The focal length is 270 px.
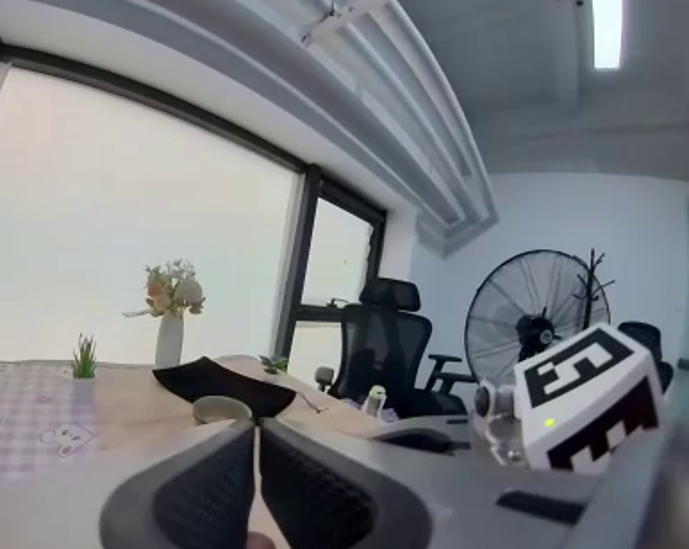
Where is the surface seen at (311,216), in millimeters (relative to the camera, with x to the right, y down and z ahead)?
(-188, -349, 1603)

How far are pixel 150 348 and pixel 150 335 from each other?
60 mm

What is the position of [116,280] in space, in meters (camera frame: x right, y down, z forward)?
(-0.899, 0.018, 0.824)

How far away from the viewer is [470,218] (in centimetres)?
285.9

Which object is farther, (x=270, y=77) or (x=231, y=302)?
(x=231, y=302)

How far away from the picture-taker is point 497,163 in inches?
110.82

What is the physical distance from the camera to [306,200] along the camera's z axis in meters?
1.561

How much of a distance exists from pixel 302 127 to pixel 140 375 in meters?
1.209

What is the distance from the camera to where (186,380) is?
1.956 feet

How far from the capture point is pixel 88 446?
25.5 centimetres

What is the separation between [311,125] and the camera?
118.9 cm

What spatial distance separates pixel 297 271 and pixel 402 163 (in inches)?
41.95

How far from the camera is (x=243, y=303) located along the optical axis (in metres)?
1.359

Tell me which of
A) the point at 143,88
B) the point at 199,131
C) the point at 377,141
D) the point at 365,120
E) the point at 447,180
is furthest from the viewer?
the point at 447,180

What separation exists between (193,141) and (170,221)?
16.14 inches

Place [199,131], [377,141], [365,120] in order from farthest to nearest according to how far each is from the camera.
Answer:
[377,141] → [365,120] → [199,131]

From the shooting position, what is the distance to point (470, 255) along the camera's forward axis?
112.87 inches

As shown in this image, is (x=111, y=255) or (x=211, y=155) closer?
(x=111, y=255)

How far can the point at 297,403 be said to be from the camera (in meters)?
0.688

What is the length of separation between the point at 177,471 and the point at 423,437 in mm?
163

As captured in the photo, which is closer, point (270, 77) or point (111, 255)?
point (111, 255)

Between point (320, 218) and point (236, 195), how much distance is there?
0.624 metres

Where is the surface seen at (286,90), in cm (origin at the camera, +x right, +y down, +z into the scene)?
(-20.9, -82.4, 105.6)
